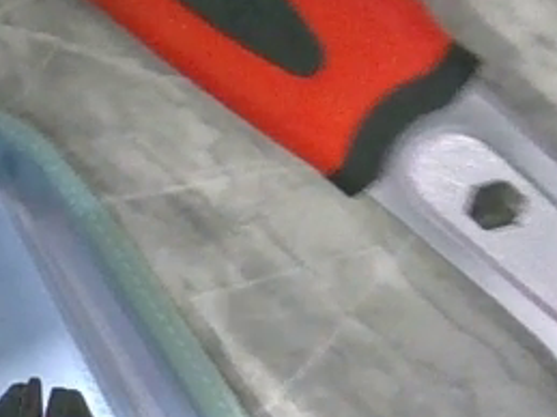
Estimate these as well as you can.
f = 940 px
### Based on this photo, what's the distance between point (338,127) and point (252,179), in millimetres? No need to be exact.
26 mm or so.

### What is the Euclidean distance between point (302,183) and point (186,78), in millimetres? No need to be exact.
~30 mm

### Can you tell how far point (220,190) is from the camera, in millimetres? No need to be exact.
Maybe 178 mm.

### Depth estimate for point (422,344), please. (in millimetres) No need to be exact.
Depth: 180 mm.

